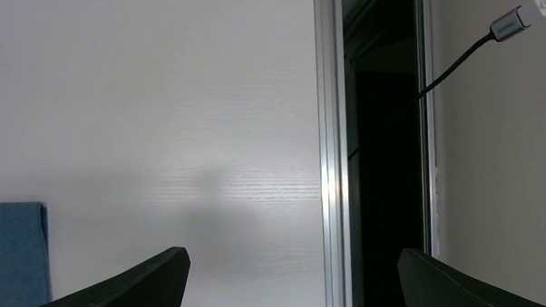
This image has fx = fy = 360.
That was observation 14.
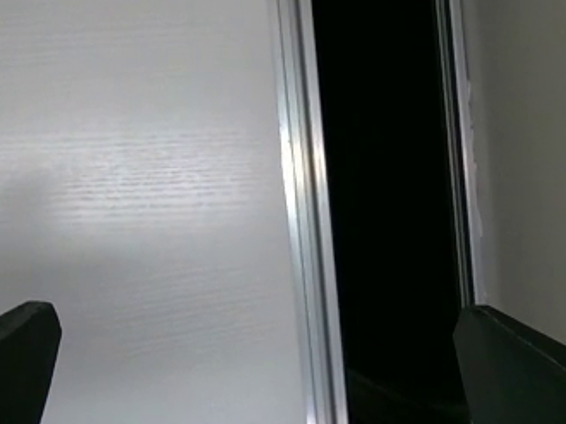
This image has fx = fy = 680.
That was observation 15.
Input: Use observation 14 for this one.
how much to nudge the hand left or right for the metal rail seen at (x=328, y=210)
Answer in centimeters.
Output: About 4.6cm right, I think.
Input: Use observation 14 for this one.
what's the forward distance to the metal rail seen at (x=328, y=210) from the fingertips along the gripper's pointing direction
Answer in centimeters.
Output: 21.4cm or so.
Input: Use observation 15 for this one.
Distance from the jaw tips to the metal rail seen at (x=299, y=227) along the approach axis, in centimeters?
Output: It's 23.6cm.
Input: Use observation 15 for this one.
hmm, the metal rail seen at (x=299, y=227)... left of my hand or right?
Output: Confirmed: right.
